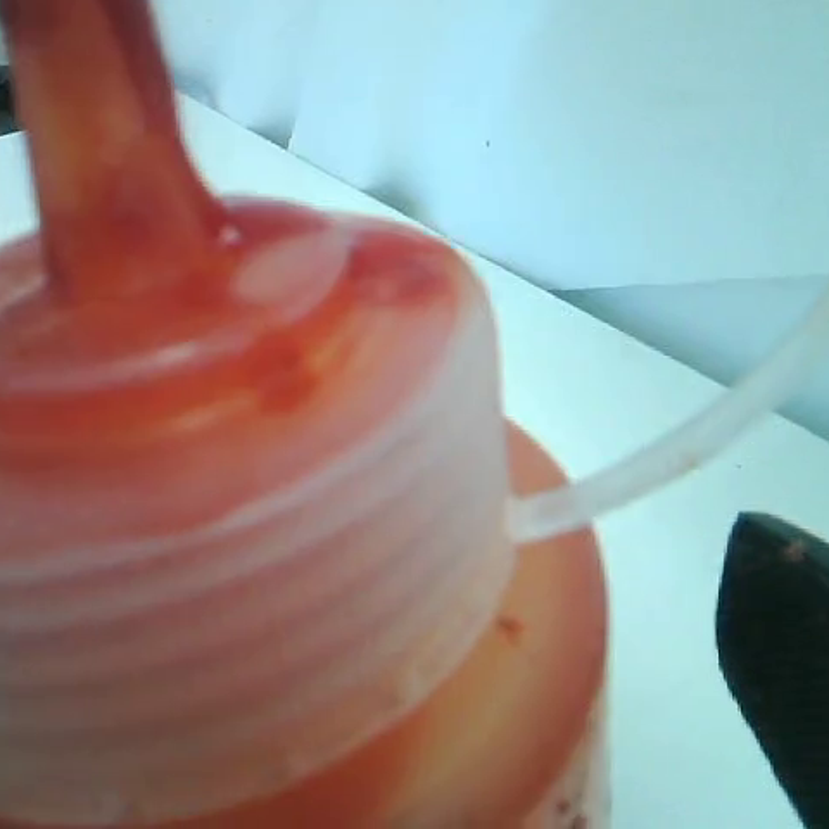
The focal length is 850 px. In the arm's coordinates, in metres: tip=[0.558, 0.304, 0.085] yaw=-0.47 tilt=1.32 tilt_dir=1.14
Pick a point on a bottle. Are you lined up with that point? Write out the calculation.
Bottle: at (235, 579)
Going straight down, the gripper lands: below the image
Error right in the image ≈ -0.059 m
Error up in the image ≈ 0.110 m
Image right, in the arm's axes = (cos(yaw), sin(yaw)) = (cos(-0.47), sin(-0.47)) = (0.892, -0.453)
Image up, in the arm's axes = (-sin(yaw), cos(yaw)) = (0.453, 0.892)
Move = error right × image right + error up × image up = -0.059 × (0.892, -0.453) + 0.110 × (0.453, 0.892) = (-0.003, 0.125) m
Goal = tip + move = (0.558, 0.304) + (-0.003, 0.125) = (0.555, 0.429) m
Length of the move = √((-0.003)² + 0.125²) = 0.125 m
Lined up (within 0.02 m)? 0.125 ≥ 0.02, so no
